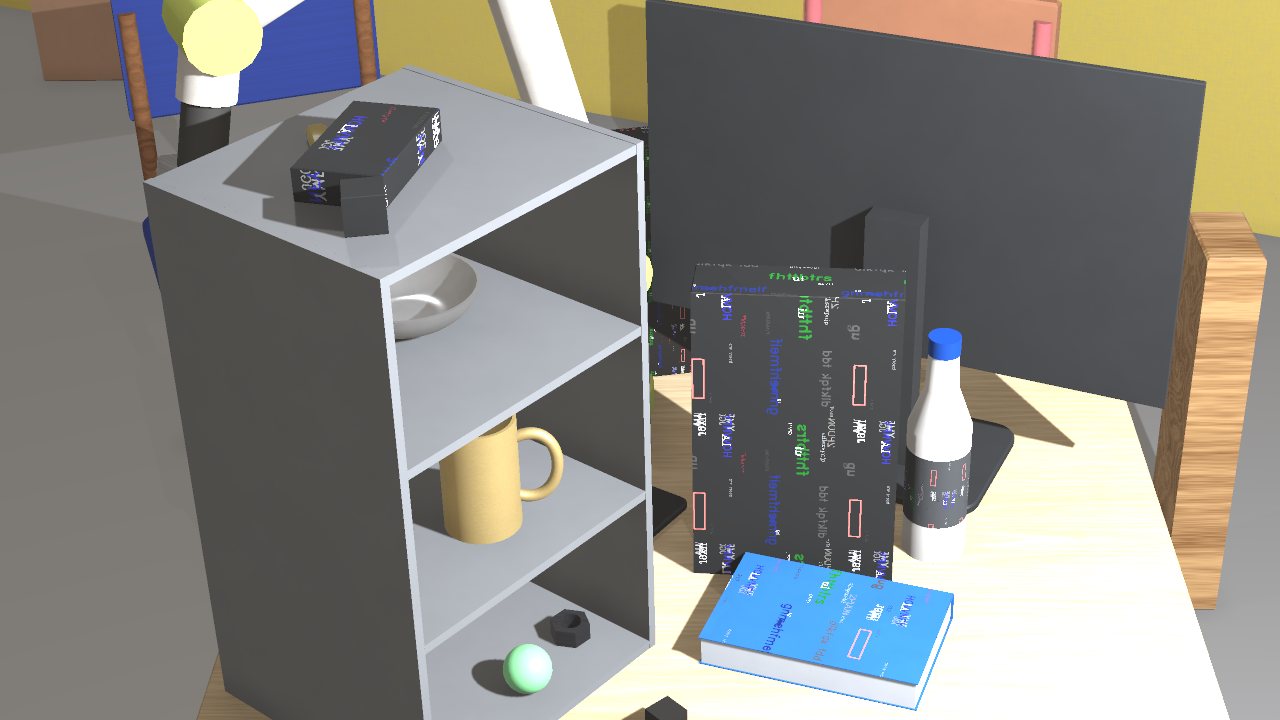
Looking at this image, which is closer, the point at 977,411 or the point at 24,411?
the point at 977,411

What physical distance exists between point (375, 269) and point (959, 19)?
199.1cm

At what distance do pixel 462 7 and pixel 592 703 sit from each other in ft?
11.138

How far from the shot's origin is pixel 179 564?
3405 mm

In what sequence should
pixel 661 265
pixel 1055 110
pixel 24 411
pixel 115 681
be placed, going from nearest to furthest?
pixel 1055 110 < pixel 661 265 < pixel 115 681 < pixel 24 411

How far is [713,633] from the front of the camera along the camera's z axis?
1824 millimetres

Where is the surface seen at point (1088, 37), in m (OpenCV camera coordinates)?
(0.931, -0.670, 4.289)

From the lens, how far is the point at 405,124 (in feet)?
5.169

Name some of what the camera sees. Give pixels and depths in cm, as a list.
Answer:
- book (828,630): 182.4 cm
- bottle (937,458): 189.4 cm

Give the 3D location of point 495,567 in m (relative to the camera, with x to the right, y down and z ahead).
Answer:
(-0.117, 0.169, 1.678)

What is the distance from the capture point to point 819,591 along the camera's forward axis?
187.3 centimetres

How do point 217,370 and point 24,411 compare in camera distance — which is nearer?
point 217,370

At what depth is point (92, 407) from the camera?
3.836 metres

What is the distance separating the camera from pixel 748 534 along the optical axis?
1919 mm

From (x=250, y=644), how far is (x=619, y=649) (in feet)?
1.066

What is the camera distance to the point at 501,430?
1664 millimetres

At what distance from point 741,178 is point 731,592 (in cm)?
42.2

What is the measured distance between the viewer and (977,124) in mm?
1894
